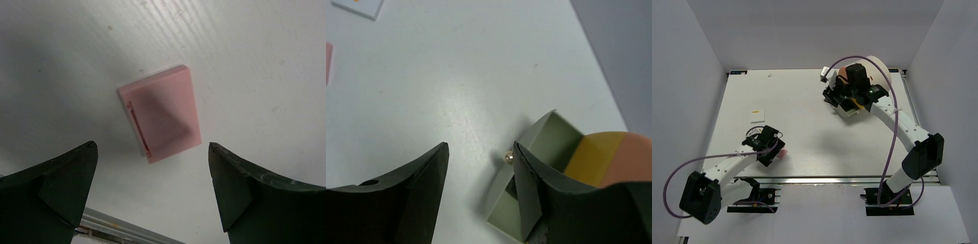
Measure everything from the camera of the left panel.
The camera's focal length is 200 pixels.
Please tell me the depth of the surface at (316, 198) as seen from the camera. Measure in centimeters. about 4.6 centimeters
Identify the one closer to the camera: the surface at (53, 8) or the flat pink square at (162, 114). the surface at (53, 8)
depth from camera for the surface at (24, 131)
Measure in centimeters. about 14.0 centimeters
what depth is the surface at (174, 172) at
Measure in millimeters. about 206 millimeters
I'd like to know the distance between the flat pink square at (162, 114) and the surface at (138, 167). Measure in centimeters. about 6.3 centimeters
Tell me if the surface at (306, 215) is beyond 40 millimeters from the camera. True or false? true
